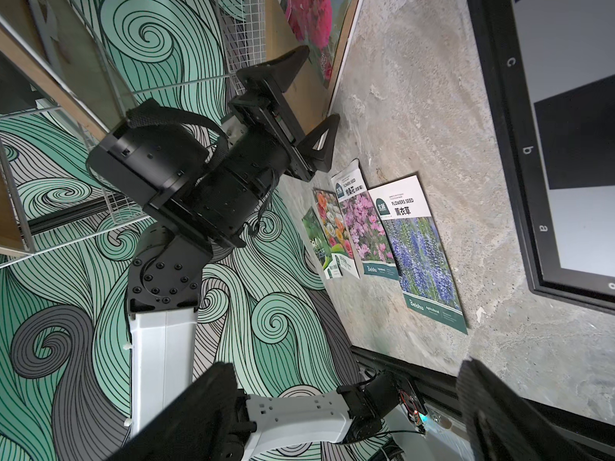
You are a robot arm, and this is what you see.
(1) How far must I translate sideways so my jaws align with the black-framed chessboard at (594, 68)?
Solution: Right 9.5 cm.
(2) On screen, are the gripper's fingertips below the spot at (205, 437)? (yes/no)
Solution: No.
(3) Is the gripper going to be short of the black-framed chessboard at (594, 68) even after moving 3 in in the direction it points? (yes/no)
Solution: No.
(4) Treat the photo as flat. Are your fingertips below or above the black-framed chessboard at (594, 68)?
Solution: Below.
